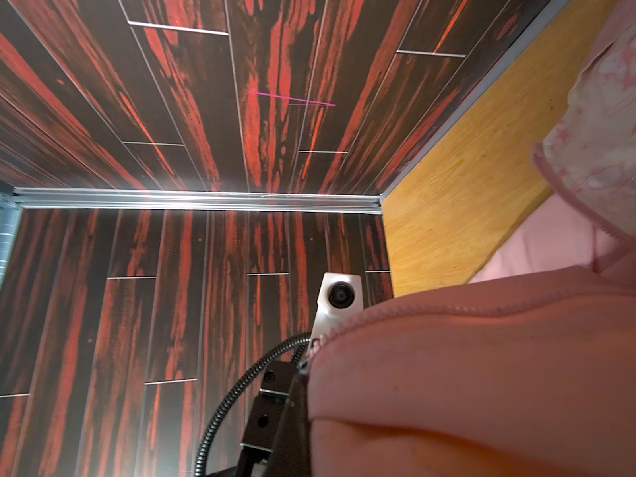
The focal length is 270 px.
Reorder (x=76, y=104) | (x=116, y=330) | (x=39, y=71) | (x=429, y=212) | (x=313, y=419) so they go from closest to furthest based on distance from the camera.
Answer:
(x=313, y=419) → (x=39, y=71) → (x=76, y=104) → (x=429, y=212) → (x=116, y=330)

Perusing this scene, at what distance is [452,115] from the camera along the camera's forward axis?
0.490 m

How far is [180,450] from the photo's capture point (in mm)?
576

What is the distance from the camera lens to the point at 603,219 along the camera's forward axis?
0.233m

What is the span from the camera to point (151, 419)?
581 mm

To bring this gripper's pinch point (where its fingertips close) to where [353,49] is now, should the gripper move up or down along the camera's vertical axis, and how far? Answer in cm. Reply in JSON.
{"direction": "up", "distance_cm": 29.0}

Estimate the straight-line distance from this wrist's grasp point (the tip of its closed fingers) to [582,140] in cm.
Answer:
31.6

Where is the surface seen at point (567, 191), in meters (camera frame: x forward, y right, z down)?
(0.241, 0.219, -0.039)

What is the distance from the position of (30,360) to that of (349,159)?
0.828 m

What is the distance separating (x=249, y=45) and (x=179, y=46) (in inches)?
3.50

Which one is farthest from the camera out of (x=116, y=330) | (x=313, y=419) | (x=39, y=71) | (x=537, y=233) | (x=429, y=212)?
(x=116, y=330)

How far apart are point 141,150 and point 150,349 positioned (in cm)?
42.4

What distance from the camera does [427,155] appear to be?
55.8 cm

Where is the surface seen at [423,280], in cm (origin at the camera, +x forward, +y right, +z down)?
(57.3, 22.3, 8.2)

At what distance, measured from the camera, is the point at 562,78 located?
310 millimetres

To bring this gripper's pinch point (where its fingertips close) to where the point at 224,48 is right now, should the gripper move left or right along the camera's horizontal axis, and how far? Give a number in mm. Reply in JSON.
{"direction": "left", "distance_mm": 118}

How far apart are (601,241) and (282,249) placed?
620mm

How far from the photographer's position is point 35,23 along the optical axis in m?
0.294

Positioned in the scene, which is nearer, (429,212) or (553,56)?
(553,56)

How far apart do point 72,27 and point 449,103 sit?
552 millimetres

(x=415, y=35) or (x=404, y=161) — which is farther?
(x=404, y=161)

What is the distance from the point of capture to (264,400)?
0.569 feet

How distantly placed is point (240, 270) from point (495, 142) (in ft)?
1.980

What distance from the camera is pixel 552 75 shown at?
32.0 cm

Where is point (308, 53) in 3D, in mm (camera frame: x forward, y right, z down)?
(359, -13, -235)

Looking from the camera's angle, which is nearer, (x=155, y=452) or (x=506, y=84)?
(x=506, y=84)

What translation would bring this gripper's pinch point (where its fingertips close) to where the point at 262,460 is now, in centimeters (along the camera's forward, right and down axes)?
(6.6, -2.9, 7.5)
